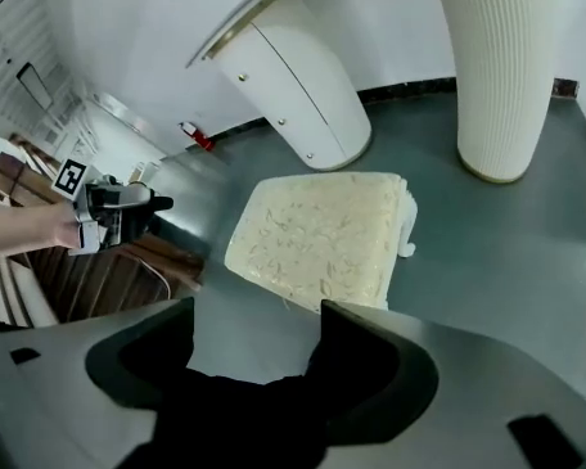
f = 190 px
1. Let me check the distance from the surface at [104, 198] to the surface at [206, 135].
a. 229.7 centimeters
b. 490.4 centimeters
a
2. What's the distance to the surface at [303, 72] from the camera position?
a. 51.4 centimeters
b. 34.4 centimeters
a
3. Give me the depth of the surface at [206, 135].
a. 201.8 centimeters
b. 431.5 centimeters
a
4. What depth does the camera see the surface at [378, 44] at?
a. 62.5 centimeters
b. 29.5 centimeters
a
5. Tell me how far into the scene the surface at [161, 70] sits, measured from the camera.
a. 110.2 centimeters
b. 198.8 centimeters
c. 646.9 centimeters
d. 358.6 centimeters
a
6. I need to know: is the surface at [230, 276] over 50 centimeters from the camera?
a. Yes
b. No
a
